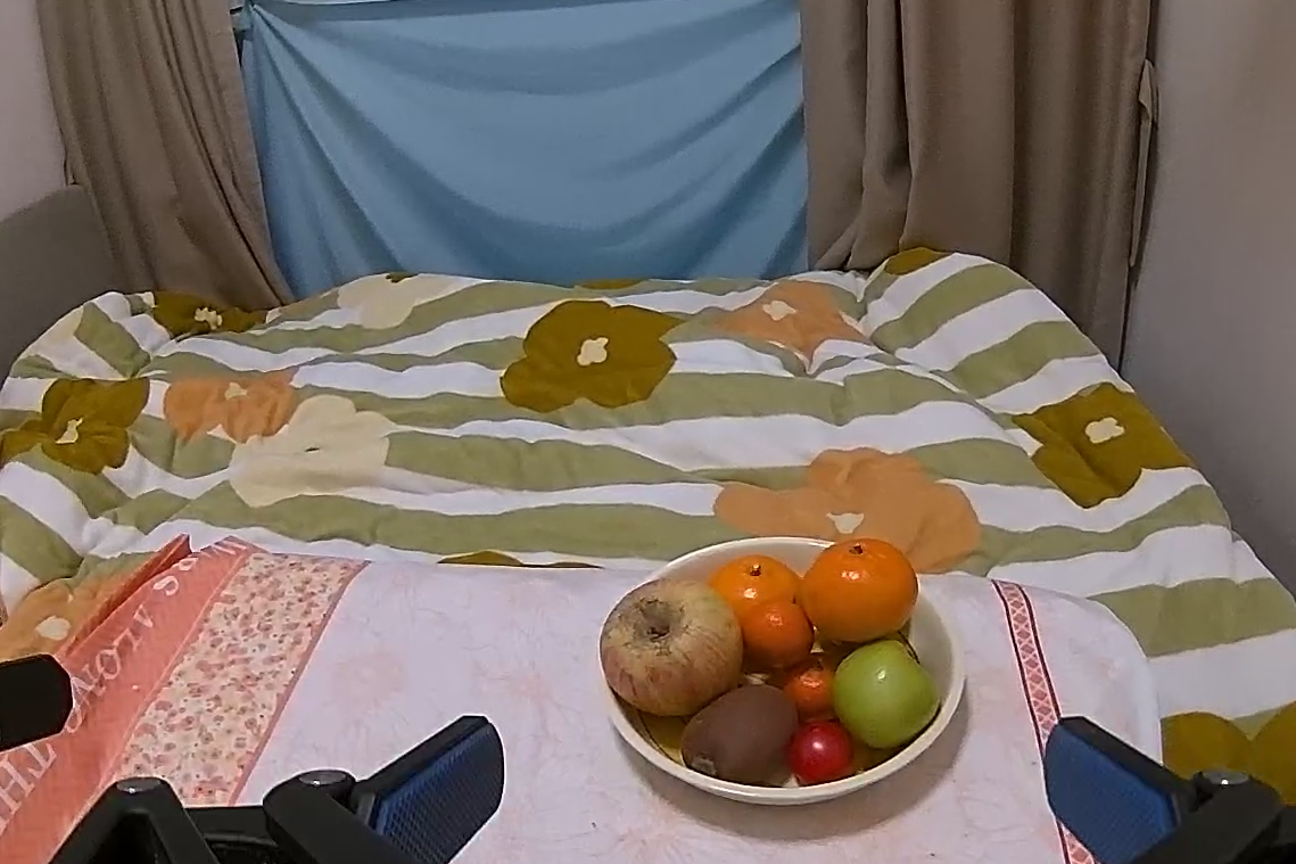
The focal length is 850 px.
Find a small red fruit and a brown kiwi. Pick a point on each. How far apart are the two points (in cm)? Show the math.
Small red fruit: pixel (822, 750), depth ~ 40.9 cm
Brown kiwi: pixel (737, 731), depth ~ 40.4 cm
Gap across the image ~ 4.3 cm
Depth gap = 40.9 - 40.4 = 0.5 cm
Total distance = sqrt(gap across the image**2 + depth gap**2) = sqrt(4.3**2 + 0.5**2) = 4.3 cm
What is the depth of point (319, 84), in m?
1.383
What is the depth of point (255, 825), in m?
0.080
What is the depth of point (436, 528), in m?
0.922
